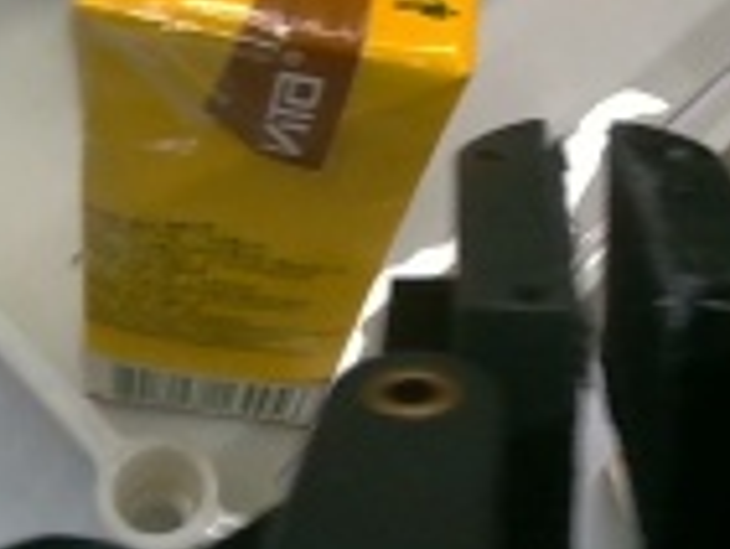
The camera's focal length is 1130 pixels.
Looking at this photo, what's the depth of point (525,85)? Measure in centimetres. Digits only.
25.1
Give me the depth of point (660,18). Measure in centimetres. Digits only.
26.7
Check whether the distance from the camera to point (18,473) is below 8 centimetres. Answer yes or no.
No.
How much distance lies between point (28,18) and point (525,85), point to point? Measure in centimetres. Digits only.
10.7
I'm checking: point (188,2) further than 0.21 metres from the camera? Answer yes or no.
No.
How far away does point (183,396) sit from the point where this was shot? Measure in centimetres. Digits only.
19.4
